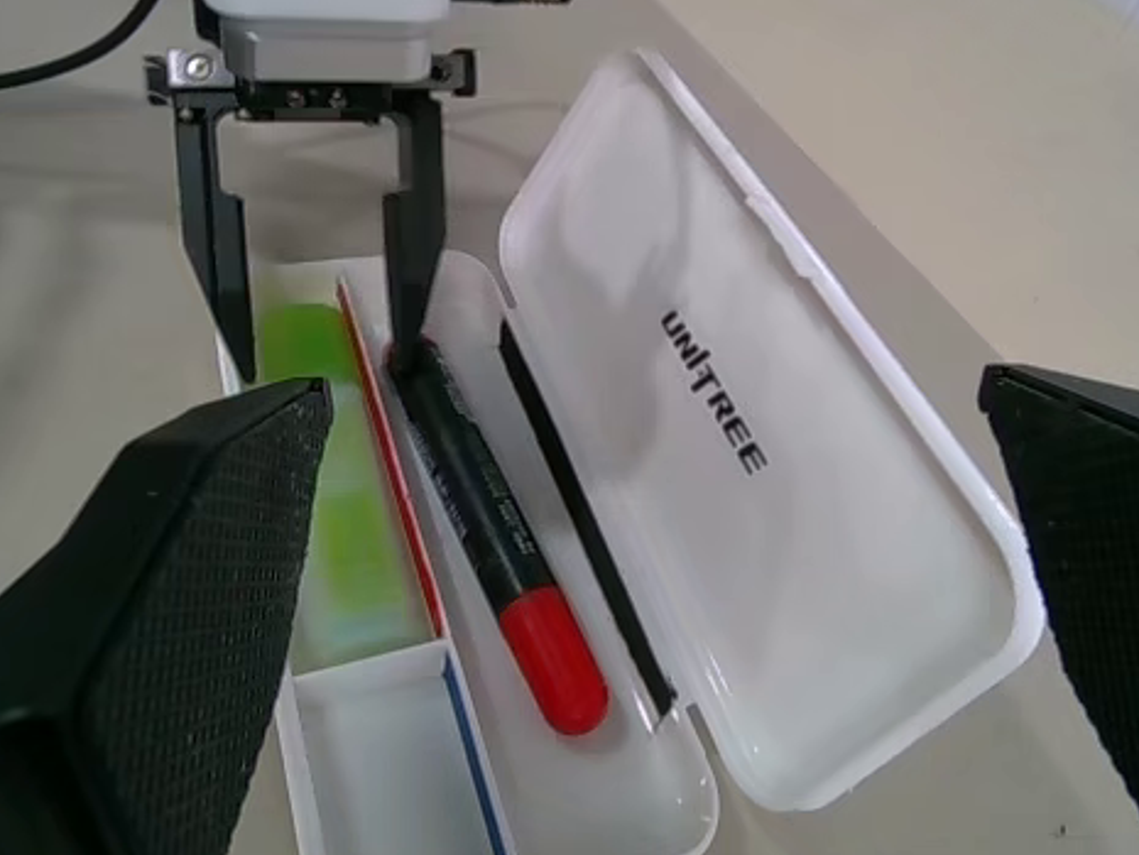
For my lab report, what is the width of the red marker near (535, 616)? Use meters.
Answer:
0.017 meters
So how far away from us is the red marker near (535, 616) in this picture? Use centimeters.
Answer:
23.9 centimeters
